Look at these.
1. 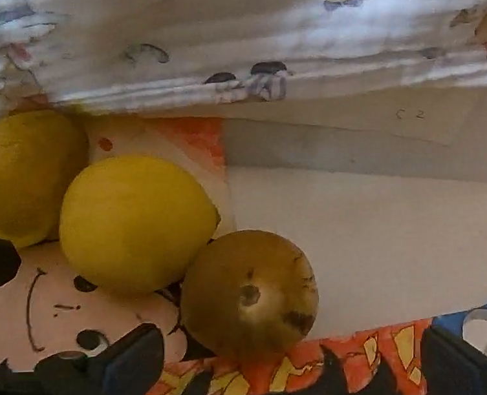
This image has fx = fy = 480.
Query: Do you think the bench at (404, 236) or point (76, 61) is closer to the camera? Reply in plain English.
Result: The nearer one is point (76, 61).
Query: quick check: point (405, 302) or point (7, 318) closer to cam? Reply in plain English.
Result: Point (7, 318) is the nearer one.
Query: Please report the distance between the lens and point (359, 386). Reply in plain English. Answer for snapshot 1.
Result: About 180 millimetres from the camera.
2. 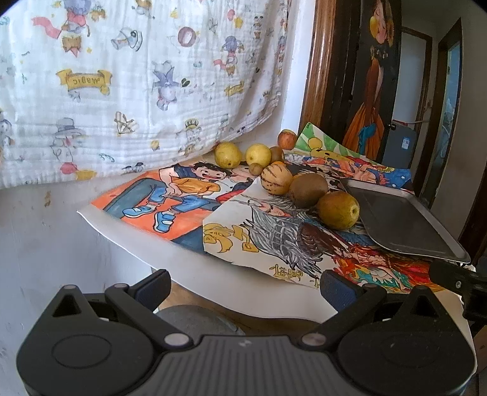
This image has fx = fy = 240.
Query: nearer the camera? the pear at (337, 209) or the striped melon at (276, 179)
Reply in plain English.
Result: The pear is in front.
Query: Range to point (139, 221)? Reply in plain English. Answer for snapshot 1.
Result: Maybe 172 millimetres.
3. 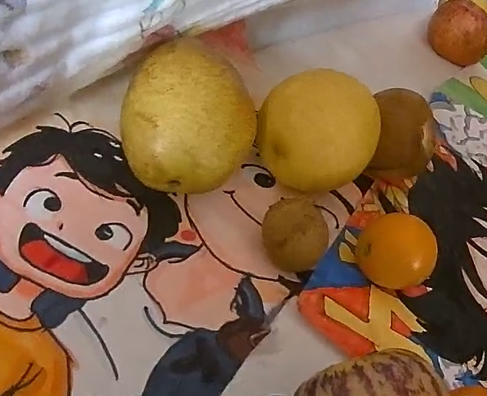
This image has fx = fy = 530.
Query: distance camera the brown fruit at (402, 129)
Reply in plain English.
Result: The brown fruit at (402, 129) sits about 255 millimetres away.
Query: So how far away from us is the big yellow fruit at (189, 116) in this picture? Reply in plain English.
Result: 191 millimetres, roughly.
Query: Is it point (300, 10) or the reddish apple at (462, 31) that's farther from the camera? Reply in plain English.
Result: The reddish apple at (462, 31) is deeper.
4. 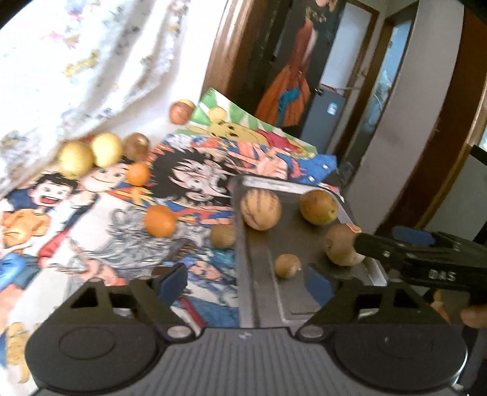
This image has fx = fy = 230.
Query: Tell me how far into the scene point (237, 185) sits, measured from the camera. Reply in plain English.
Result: Maybe 359 millimetres.
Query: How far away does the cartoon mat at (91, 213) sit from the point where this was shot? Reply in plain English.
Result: Roughly 222 millimetres.
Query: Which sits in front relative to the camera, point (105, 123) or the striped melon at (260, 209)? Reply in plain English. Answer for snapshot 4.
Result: The closer one is the striped melon at (260, 209).
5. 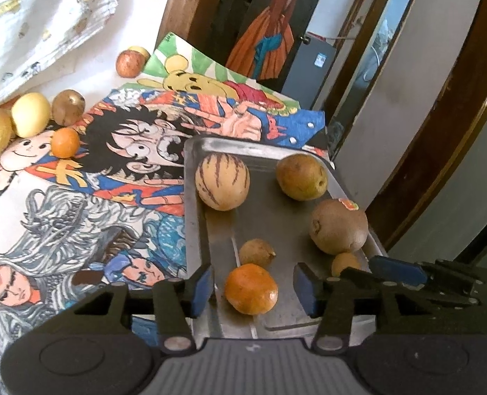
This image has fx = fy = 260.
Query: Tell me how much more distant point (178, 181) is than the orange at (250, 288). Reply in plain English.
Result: Estimated 103 millimetres.
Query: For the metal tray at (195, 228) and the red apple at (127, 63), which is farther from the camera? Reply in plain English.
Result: The more distant is the red apple.
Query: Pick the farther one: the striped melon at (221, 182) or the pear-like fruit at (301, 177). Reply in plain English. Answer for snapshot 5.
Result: That's the pear-like fruit.
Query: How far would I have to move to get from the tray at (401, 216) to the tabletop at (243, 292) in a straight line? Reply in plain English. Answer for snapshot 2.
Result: It comes to 363 millimetres.
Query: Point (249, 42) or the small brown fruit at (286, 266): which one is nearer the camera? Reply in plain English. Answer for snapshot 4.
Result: It's the small brown fruit at (286, 266).
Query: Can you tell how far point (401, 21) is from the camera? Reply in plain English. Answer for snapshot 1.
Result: That's 179 millimetres.
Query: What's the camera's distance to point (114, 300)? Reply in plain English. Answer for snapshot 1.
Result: It's about 195 millimetres away.
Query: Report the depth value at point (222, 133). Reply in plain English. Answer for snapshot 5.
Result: It's about 376 millimetres away.
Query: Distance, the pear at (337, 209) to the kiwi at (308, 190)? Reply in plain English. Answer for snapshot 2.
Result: I'd say 62 millimetres.
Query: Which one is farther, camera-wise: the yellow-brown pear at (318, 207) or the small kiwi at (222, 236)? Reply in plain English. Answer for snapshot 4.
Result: The yellow-brown pear, I'd say.
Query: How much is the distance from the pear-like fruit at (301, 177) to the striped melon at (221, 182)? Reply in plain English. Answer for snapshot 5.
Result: Close to 91 millimetres.
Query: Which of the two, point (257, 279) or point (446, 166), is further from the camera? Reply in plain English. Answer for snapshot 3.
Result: Point (446, 166), it's more distant.
